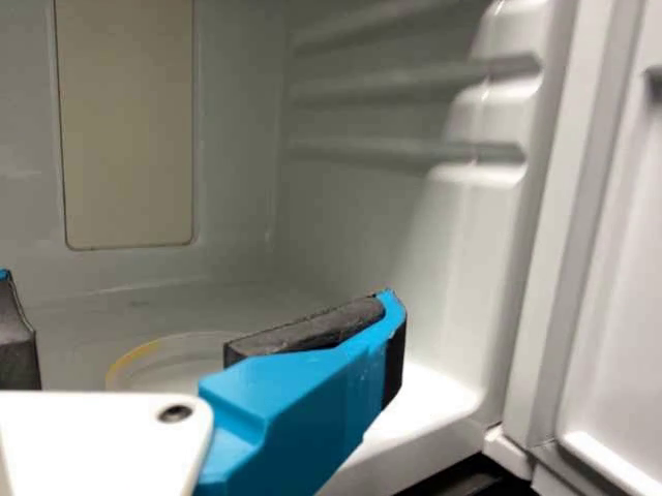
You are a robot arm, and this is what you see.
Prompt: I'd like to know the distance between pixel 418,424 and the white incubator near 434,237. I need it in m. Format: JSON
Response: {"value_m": 0.121}

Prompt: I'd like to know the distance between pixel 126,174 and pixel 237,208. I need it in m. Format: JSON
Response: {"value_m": 0.107}

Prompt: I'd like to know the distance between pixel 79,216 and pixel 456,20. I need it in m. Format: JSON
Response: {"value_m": 0.322}

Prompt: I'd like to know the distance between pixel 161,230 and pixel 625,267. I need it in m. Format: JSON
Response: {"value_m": 0.357}

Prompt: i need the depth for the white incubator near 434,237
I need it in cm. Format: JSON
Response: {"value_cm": 31.7}

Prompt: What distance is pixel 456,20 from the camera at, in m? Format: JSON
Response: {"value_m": 0.293}

